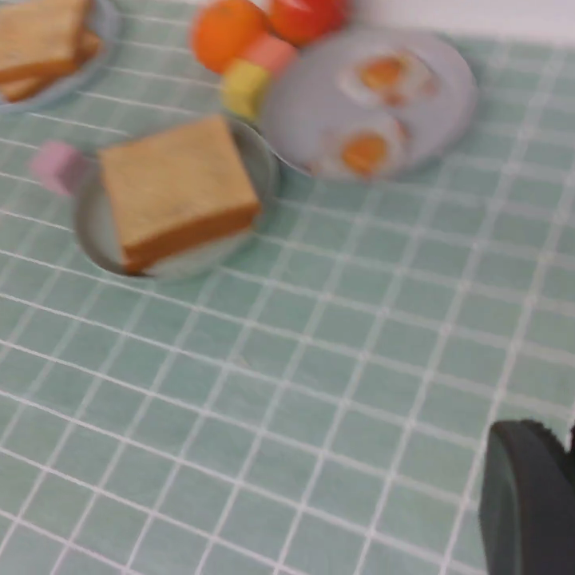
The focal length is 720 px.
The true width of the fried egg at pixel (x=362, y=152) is 9 centimetres.
